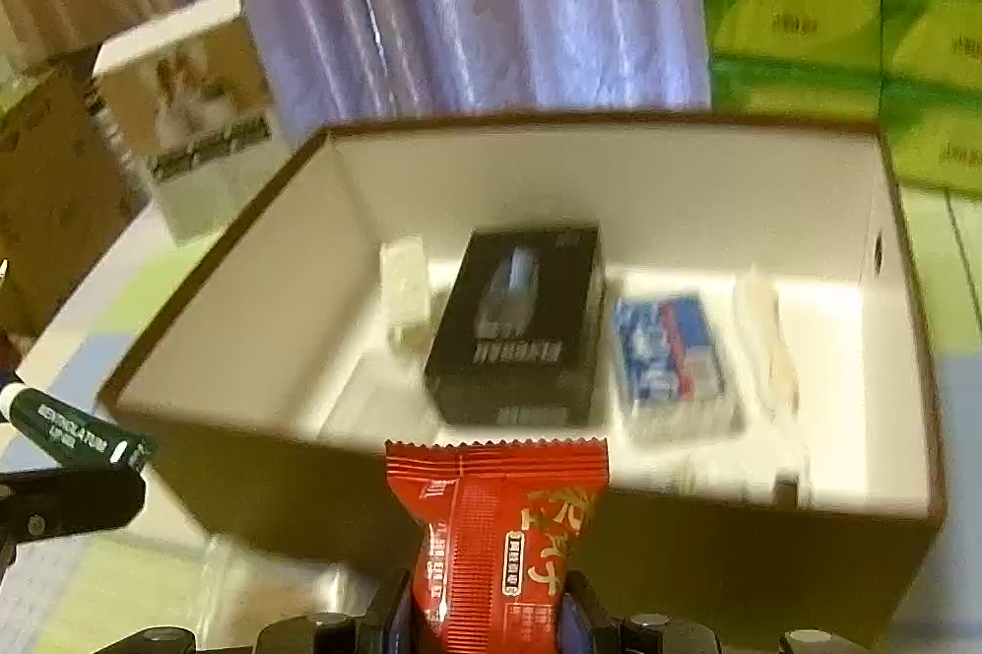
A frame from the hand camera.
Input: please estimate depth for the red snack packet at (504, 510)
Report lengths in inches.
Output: roughly 5.3 in
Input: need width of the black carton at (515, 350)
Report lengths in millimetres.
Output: roughly 85 mm
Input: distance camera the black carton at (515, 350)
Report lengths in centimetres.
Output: roughly 36.8 cm
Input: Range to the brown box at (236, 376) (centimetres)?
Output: roughly 39.2 cm
